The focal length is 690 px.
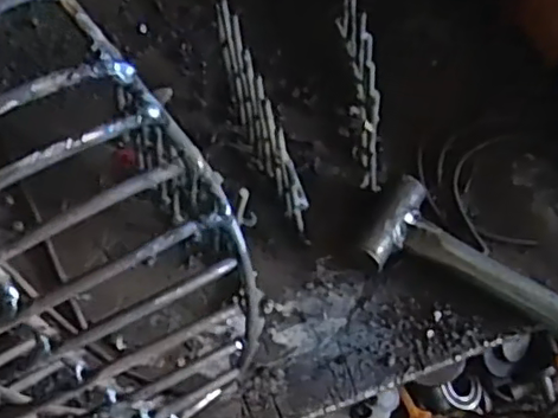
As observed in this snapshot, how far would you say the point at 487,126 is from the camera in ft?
1.74

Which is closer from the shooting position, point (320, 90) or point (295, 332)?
point (295, 332)

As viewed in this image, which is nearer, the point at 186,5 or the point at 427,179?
the point at 427,179

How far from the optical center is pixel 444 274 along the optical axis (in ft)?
1.57

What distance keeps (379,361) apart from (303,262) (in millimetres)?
88

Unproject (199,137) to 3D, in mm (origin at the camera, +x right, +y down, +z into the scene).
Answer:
(-59, -54, 536)

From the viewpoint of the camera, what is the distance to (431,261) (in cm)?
46.9

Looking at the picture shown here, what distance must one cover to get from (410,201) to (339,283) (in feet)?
0.25

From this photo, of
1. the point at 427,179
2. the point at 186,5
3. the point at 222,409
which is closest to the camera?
the point at 222,409

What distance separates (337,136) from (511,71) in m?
0.14

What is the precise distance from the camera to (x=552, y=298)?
443 millimetres

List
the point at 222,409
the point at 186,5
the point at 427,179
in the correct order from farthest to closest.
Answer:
the point at 186,5
the point at 427,179
the point at 222,409

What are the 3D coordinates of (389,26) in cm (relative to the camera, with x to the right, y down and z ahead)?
(9.5, -15.5, 59.4)

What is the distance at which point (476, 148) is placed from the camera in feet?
1.73

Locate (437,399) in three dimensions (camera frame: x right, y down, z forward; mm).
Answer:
(282, 338, 1198)

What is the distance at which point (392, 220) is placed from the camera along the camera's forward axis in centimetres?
47.3

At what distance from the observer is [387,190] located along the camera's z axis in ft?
1.60

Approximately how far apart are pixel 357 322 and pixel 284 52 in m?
0.24

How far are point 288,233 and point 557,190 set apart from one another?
8.15 inches

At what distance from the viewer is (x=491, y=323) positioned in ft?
1.51

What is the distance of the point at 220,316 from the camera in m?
0.47

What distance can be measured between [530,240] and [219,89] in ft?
0.88

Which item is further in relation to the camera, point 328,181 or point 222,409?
point 328,181
